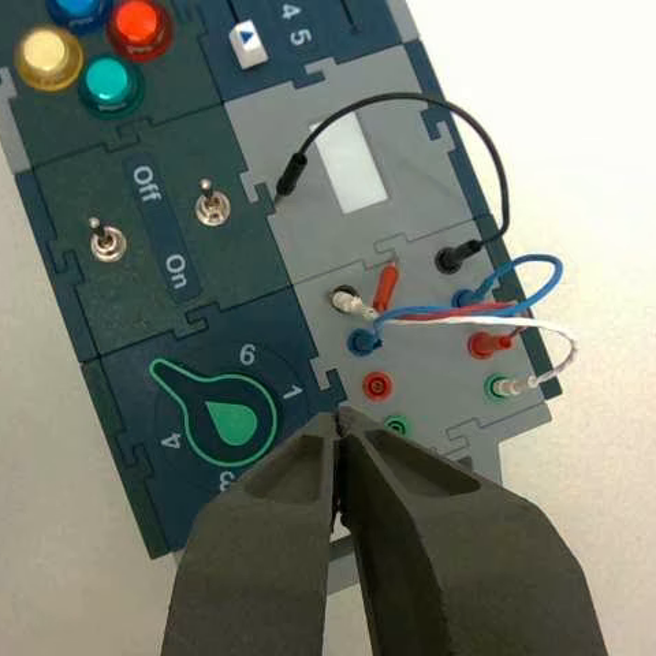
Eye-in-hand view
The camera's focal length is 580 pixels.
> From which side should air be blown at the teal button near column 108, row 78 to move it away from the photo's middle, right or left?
right
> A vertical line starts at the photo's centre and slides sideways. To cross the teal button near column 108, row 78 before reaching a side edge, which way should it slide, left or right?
left
